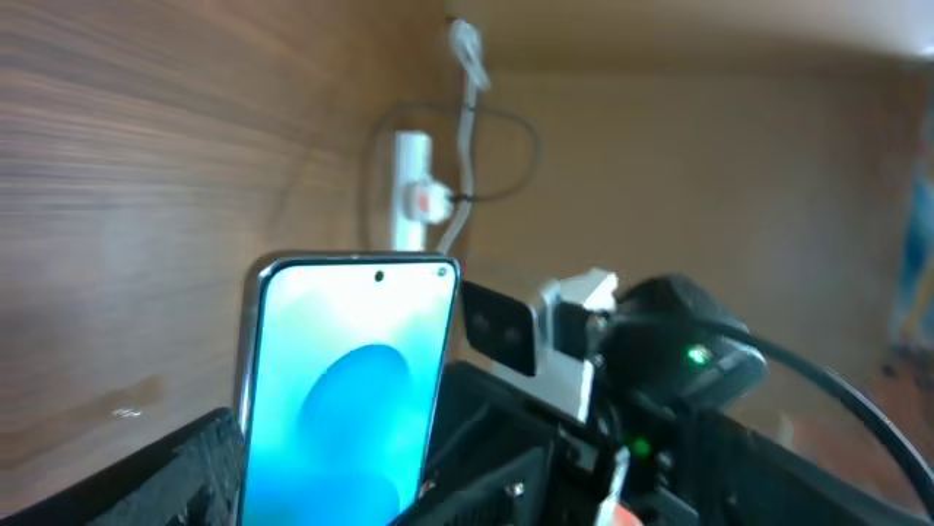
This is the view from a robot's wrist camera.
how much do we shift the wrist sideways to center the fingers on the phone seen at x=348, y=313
3.0 centimetres left.
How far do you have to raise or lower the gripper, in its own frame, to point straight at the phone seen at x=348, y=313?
0.7 centimetres up.
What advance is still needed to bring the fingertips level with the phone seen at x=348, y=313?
3.4 centimetres.
